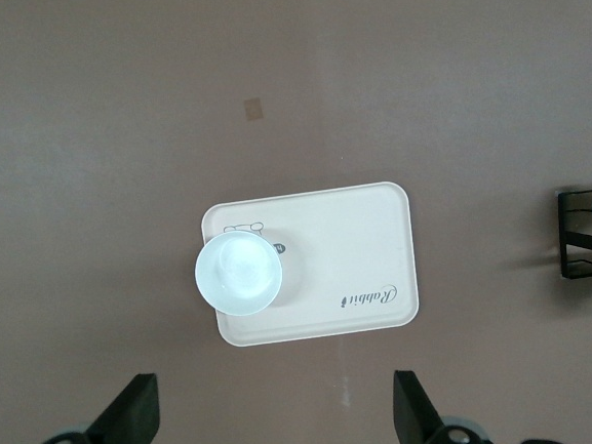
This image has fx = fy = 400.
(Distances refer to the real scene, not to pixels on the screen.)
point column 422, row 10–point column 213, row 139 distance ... 14 inches.
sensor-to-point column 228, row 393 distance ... 24 inches.
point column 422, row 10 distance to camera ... 22 inches.
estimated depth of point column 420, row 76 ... 22 inches.
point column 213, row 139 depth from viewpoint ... 23 inches.
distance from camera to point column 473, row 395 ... 24 inches.
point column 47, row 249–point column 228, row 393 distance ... 14 inches.
